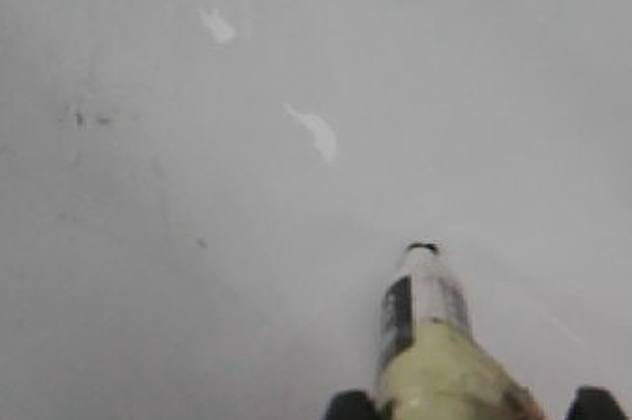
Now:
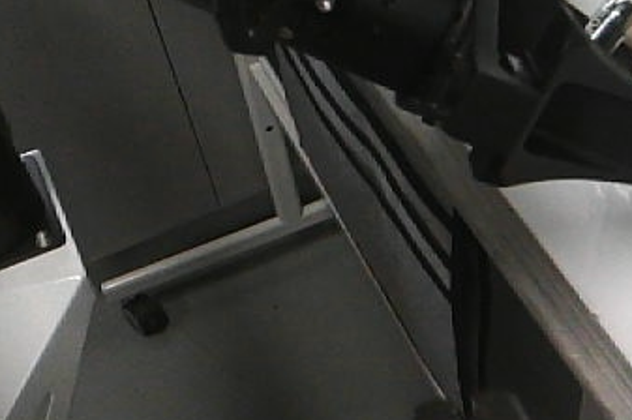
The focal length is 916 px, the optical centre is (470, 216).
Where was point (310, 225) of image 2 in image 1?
out of view
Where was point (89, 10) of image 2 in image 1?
out of view
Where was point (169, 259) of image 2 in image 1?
out of view
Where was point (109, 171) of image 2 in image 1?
out of view
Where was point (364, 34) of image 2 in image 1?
moved
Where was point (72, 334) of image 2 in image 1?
out of view
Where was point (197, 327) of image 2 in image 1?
out of view
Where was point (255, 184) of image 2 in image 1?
out of view
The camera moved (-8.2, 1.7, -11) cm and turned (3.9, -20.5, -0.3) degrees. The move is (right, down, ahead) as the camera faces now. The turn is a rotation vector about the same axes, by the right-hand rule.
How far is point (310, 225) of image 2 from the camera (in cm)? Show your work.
Match in image 1: out of view, so can't triangulate
Estimated depth ≈ 150.0 cm
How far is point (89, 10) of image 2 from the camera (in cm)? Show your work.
Match in image 1: out of view, so can't triangulate
Estimated depth ≈ 107.9 cm
